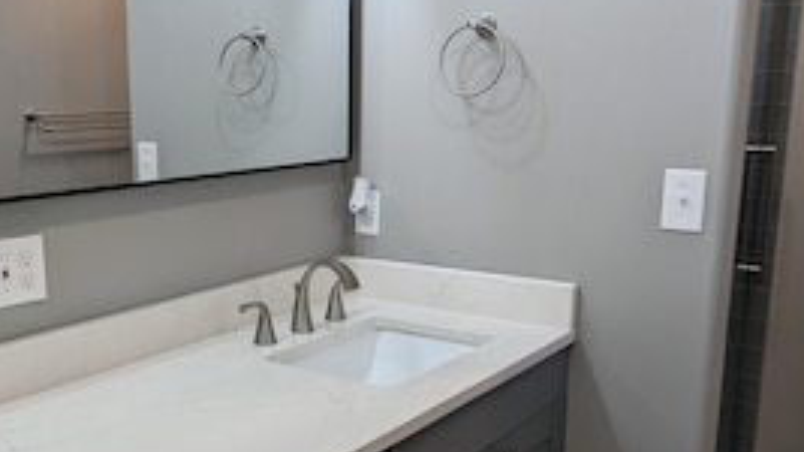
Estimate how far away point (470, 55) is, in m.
2.098
